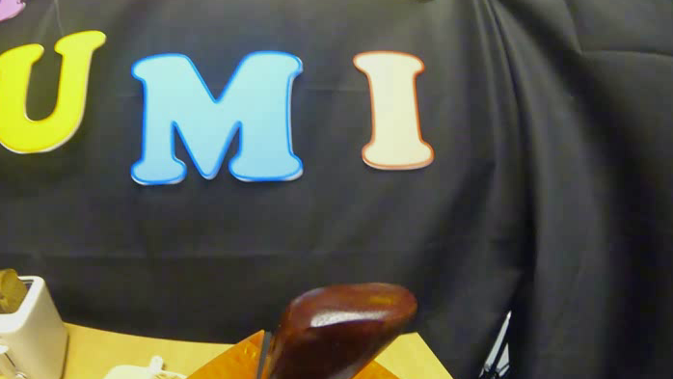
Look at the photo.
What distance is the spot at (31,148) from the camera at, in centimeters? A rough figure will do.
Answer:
It's 41 centimeters away.
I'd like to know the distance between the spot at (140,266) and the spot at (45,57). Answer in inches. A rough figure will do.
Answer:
Approximately 24 inches.
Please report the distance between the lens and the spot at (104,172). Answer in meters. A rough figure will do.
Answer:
That's 0.49 meters.
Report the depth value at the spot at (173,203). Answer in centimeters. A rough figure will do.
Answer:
Close to 54 centimeters.
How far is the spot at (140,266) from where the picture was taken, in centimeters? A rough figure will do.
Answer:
Looks like 52 centimeters.
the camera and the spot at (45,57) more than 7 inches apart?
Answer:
Yes.
